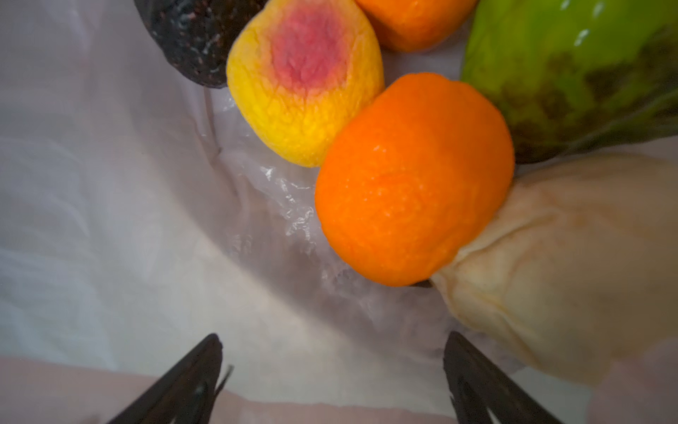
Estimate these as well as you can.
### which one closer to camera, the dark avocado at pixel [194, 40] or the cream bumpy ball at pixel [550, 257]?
the cream bumpy ball

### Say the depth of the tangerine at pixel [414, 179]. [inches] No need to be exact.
3 inches

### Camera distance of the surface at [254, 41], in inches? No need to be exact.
3 inches

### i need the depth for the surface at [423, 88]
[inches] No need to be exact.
3 inches

